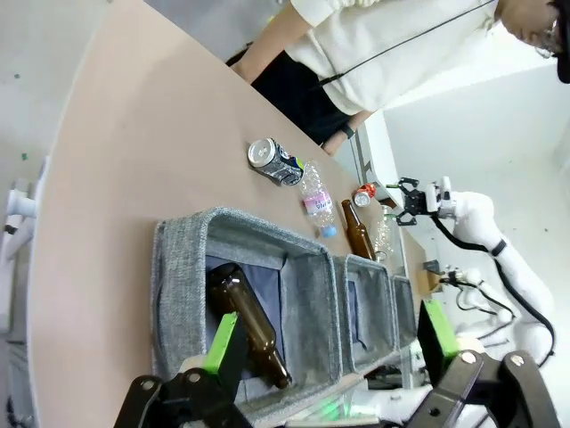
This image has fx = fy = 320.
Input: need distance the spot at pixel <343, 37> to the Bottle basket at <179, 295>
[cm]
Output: 66.0 centimeters
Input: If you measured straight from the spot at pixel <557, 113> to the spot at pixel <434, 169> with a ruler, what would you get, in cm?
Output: 166.9 centimeters
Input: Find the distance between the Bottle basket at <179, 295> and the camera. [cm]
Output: 27.4 centimeters
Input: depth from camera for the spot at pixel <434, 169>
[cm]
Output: 343.1 centimeters
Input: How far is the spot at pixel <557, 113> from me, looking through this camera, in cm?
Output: 243.8 centimeters
